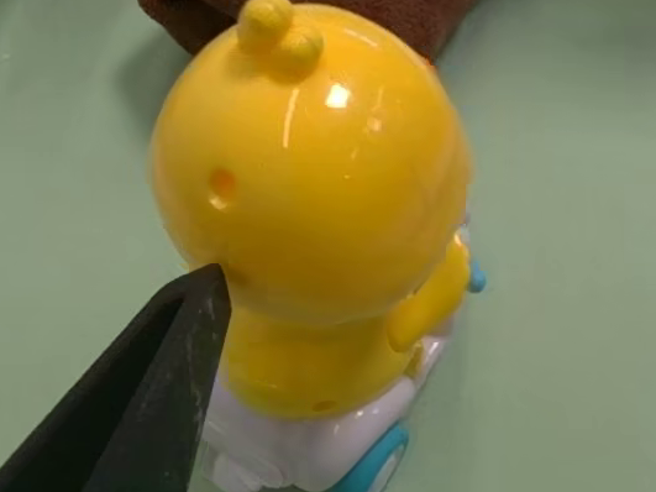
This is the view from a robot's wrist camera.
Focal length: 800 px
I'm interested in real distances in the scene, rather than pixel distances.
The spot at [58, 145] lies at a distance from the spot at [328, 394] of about fourteen centimetres.
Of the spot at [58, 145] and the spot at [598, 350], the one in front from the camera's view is the spot at [598, 350].
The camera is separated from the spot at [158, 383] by ten centimetres.
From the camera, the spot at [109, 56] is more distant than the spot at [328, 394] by twelve centimetres.
